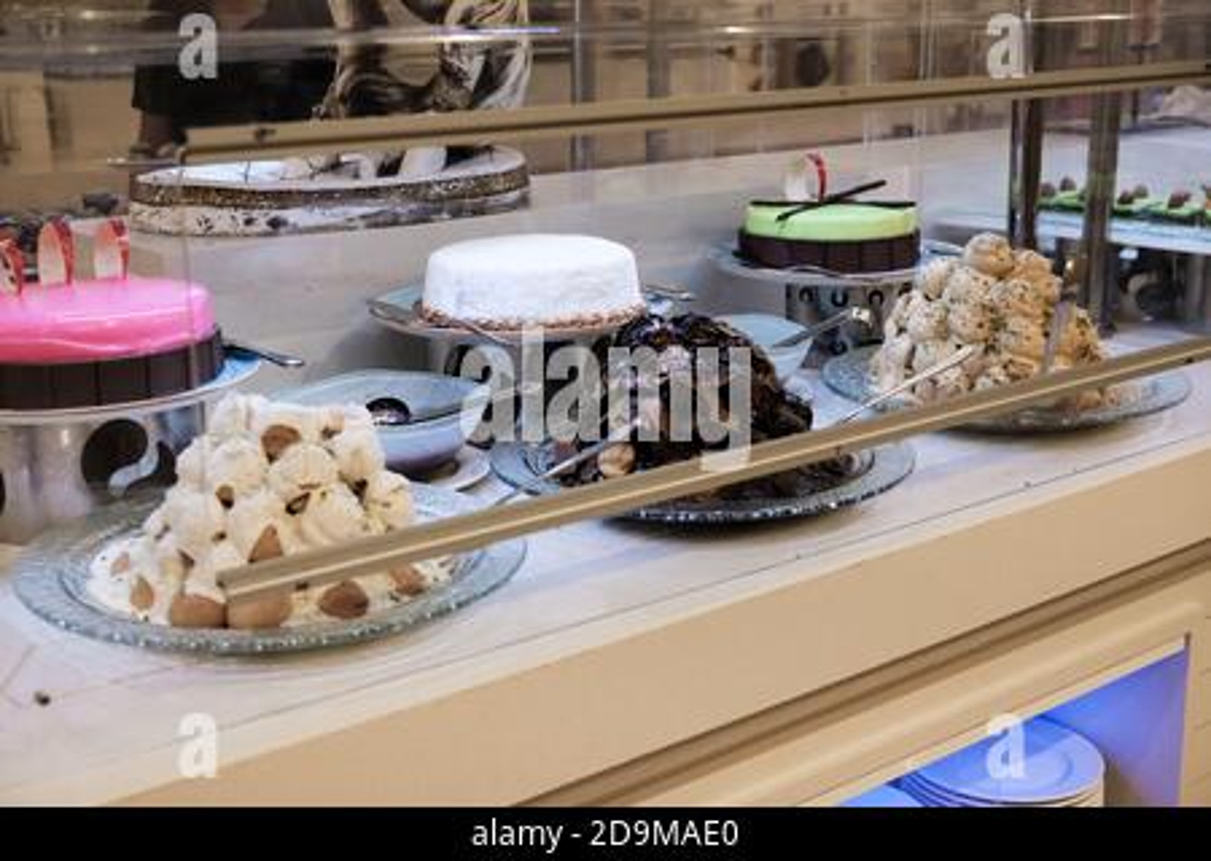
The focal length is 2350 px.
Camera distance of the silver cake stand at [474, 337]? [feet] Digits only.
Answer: 6.7
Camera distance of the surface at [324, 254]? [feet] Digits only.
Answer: 6.9
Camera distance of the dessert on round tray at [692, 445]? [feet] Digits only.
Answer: 6.1
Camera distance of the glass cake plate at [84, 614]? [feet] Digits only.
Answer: 5.4
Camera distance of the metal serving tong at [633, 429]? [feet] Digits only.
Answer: 6.1
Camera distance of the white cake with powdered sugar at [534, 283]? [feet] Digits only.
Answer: 6.8
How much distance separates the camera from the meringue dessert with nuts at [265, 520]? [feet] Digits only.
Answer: 5.5
